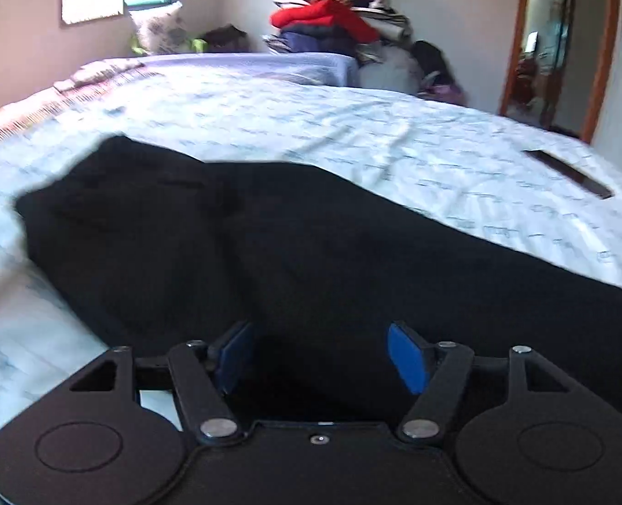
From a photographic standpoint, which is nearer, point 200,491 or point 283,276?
point 200,491

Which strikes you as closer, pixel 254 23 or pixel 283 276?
pixel 283 276

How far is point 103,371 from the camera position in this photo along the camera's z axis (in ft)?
0.246

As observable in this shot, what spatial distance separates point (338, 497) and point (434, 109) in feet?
2.677

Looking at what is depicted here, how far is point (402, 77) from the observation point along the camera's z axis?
6.656 feet

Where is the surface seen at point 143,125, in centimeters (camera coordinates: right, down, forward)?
(-32.4, -24.4, 56.9)

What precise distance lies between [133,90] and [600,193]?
4.202ft

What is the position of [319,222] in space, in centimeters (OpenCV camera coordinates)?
(0.7, -2.4, 27.2)

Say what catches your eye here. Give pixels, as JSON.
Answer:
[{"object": "black pants", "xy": [300, 248]}]

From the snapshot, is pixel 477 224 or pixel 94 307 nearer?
pixel 94 307

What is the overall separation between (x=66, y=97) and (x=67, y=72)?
1.079m

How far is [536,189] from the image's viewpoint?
38.4 centimetres

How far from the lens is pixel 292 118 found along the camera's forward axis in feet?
1.903

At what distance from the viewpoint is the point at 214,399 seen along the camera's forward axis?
0.216ft

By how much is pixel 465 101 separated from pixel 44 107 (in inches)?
108.75

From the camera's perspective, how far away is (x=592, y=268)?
0.248 meters

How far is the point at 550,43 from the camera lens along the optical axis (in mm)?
2780

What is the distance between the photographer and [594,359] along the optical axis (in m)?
0.148
